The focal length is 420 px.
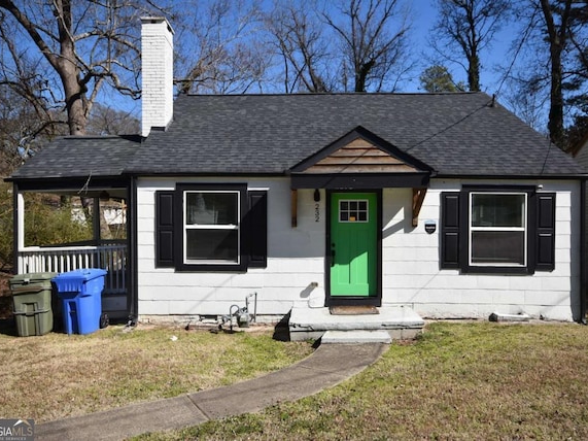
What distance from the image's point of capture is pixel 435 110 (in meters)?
9.81

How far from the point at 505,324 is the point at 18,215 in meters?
9.19

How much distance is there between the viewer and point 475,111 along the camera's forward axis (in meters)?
9.64

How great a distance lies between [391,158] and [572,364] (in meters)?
3.89

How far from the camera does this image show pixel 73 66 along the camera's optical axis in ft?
58.4

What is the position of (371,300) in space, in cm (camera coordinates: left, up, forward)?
(-143, -148, 787)

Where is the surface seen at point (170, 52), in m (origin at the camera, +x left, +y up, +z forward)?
(2.74, 3.74, 9.46)

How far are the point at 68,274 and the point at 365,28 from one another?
83.3 feet

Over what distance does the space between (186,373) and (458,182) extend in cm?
563

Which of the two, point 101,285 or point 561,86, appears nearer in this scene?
point 101,285

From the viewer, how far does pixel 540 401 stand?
435 cm

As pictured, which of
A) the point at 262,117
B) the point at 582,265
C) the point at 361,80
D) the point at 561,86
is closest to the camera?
the point at 582,265

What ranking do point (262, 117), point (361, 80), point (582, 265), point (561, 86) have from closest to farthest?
point (582, 265), point (262, 117), point (561, 86), point (361, 80)

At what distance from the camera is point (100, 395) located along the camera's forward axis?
4.79 meters

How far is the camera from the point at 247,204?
7.82m

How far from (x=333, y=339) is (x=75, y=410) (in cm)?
352

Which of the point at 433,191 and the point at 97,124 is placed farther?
the point at 97,124

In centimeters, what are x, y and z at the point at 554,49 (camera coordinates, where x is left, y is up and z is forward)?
(-1078, 705, 1747)

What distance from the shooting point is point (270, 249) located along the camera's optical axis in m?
7.82

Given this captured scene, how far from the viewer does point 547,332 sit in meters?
6.91

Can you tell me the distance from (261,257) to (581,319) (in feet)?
19.5

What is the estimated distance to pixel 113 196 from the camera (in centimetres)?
1055

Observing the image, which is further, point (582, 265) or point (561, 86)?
point (561, 86)
